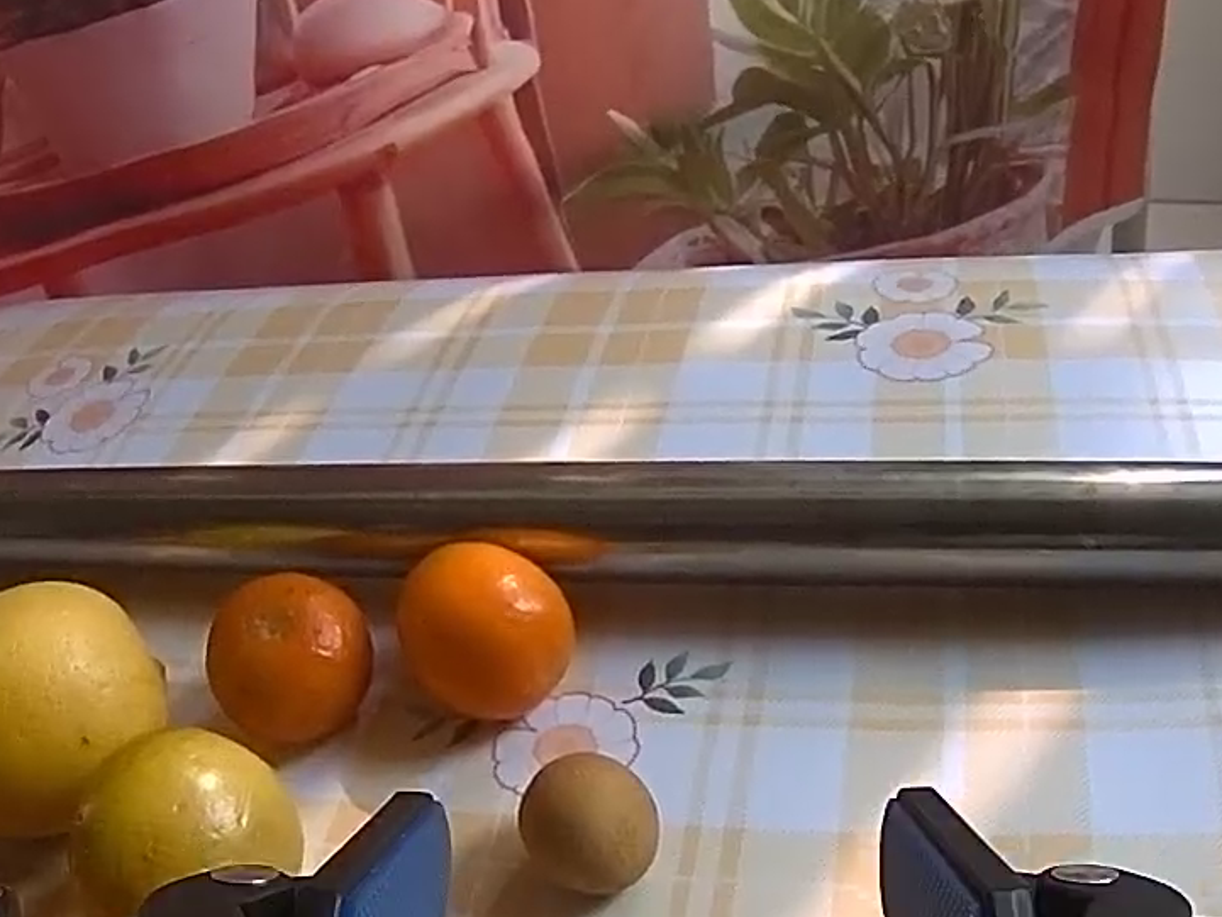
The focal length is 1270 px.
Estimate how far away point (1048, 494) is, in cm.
25.9
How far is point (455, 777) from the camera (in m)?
0.261
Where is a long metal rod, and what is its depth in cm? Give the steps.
Pixel: (639, 516)
Edges: (749, 461), (749, 580)
Span in pixels = 580 − 461 = 119 px
Actual span ≈ 2.6 cm
Distance = focal length × actual span ÷ span in pixels = 1270 × 2.6 ÷ 119 = 27.7 cm
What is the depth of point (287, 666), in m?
0.258
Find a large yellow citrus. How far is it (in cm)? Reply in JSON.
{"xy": [38, 683], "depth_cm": 23.3}
